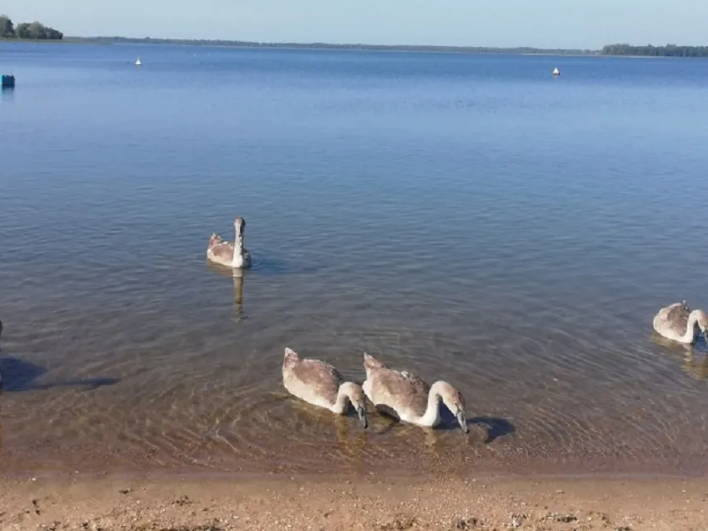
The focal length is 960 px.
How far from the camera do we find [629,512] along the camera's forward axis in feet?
32.7

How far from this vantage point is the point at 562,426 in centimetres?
1235

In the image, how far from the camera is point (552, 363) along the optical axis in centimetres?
1448

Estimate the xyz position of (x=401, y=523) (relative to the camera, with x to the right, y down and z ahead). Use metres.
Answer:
(0.48, 2.57, 9.59)

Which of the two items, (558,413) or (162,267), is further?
(162,267)

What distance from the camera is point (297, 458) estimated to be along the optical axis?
11.2 meters

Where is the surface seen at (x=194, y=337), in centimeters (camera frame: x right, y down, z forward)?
(-252, 114, 1524)

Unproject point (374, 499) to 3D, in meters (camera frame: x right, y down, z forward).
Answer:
(0.22, 2.49, 10.24)

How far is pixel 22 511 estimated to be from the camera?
383 inches

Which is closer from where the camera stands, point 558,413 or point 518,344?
point 558,413

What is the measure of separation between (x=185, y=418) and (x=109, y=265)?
25.0 ft

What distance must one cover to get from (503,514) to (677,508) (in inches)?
75.0

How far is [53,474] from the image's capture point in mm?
10668

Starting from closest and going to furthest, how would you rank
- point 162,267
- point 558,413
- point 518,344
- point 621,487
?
point 621,487 < point 558,413 < point 518,344 < point 162,267

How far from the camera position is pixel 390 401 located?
1227 centimetres

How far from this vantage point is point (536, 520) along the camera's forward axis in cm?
967

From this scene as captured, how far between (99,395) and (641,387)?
756 cm

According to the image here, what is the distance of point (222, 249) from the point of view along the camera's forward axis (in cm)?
1937

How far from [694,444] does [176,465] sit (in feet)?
20.7

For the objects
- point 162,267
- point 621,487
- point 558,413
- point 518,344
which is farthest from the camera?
point 162,267

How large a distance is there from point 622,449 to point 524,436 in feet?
3.91

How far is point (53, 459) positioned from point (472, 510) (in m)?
4.79

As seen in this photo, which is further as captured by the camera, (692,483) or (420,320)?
(420,320)
